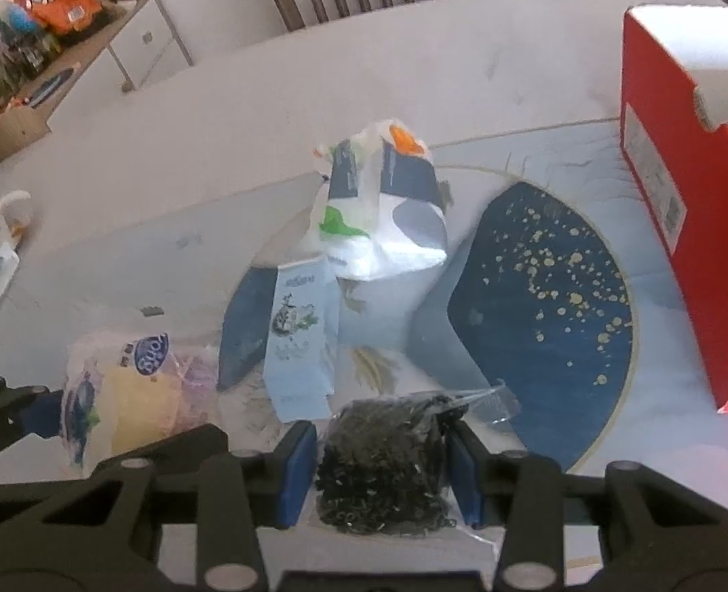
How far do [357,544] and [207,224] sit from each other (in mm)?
271

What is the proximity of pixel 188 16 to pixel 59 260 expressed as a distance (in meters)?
0.980

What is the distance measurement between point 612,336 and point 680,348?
0.127 ft

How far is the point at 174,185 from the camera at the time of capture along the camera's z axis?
0.439m

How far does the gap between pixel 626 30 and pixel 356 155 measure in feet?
0.601

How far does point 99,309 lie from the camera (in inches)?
14.52

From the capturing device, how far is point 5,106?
2.515 ft

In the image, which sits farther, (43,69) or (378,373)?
(43,69)

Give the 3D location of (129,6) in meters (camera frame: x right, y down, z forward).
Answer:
(-0.546, -0.671, 0.939)

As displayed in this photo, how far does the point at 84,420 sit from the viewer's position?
160 mm

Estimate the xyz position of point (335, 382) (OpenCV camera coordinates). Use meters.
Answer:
(-0.015, 0.046, 0.270)

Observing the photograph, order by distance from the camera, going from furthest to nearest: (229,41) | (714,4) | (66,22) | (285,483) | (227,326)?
(229,41), (66,22), (714,4), (227,326), (285,483)

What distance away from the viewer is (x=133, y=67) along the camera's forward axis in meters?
0.943

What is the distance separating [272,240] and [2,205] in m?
0.333

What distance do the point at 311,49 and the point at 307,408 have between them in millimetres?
436

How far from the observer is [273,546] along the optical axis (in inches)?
8.86

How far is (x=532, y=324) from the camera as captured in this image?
0.851 ft

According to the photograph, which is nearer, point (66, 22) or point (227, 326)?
point (227, 326)

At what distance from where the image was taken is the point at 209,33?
1.157m

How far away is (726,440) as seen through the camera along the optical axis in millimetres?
190

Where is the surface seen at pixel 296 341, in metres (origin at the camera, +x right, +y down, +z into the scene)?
(-0.034, 0.023, 0.254)

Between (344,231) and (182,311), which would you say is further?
(182,311)

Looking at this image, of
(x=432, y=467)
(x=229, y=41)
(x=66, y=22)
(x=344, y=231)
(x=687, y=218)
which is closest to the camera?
(x=432, y=467)
